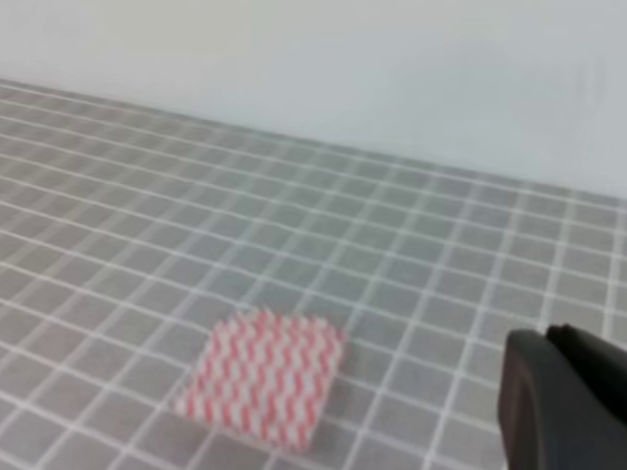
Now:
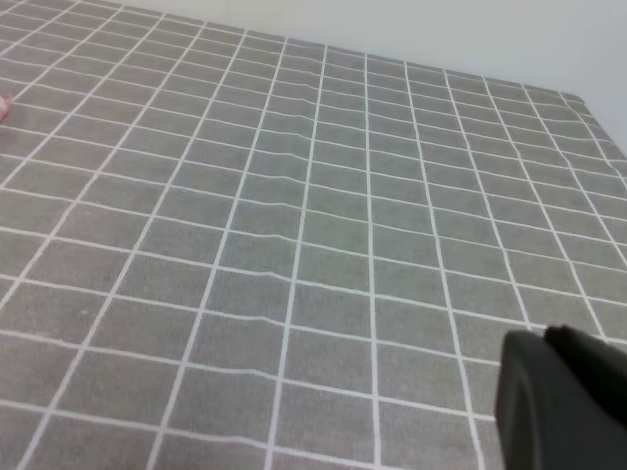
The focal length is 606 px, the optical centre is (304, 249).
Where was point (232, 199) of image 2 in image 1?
out of view
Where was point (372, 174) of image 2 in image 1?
out of view
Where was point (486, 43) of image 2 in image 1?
out of view
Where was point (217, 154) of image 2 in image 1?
out of view
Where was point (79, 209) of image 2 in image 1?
out of view
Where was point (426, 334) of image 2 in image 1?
out of view
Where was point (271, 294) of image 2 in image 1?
out of view
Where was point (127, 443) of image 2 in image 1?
out of view
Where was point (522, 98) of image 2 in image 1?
out of view
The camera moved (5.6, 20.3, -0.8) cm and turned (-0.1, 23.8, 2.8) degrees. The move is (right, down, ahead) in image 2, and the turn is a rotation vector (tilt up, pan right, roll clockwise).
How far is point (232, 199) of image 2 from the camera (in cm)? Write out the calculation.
Same point in image 1: out of view, so can't triangulate
Depth by eye: about 34.0 cm
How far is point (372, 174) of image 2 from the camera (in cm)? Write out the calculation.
Same point in image 1: out of view, so can't triangulate
Depth by eye: about 39.7 cm
